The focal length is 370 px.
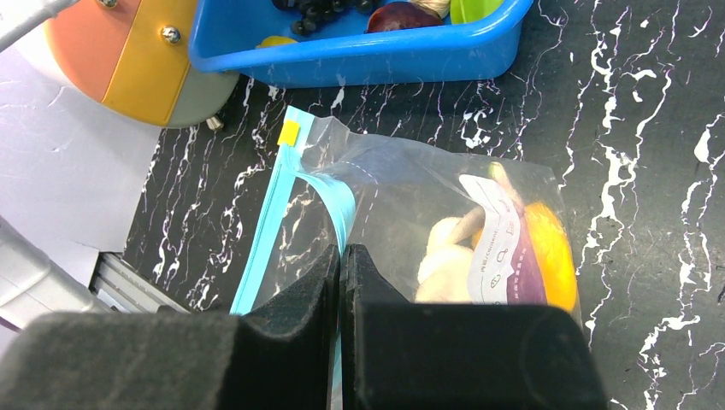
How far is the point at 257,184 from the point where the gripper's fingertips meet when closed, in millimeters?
408

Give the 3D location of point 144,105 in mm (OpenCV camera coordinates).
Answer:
(-277, -131, 466)

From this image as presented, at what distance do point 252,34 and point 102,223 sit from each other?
46.2cm

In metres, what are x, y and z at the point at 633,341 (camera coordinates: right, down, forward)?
(0.215, 0.105, 0.290)

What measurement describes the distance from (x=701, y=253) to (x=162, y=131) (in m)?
0.762

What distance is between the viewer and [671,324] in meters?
0.281

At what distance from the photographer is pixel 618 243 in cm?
30.6

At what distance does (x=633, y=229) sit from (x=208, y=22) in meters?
0.505

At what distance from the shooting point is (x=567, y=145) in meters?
0.338

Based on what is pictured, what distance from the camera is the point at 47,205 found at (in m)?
0.607

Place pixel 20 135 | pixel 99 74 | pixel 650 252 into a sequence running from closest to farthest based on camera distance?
pixel 650 252 → pixel 99 74 → pixel 20 135

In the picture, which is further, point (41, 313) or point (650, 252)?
point (41, 313)

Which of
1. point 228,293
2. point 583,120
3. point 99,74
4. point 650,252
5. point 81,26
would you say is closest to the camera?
point 650,252

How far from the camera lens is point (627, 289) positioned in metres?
0.298

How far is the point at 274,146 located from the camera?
524 millimetres

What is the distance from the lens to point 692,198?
28.7cm

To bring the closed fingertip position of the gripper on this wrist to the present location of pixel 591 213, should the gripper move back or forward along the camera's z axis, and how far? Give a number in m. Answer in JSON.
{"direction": "forward", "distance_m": 0.170}

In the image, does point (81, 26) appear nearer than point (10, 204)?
Yes

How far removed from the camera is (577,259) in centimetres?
31.9

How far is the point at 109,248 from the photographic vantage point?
70.0 cm

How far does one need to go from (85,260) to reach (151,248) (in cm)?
16.4

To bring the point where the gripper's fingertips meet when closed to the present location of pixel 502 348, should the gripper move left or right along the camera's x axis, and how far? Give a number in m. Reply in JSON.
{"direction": "right", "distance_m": 0.020}

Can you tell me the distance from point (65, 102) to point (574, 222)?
73.7cm

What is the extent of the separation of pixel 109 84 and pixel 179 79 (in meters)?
0.083

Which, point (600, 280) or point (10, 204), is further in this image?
point (10, 204)

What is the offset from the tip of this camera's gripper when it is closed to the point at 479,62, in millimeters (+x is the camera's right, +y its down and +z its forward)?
(115, -151, 189)

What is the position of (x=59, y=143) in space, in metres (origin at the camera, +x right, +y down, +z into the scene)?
(-0.495, -0.106, 0.598)
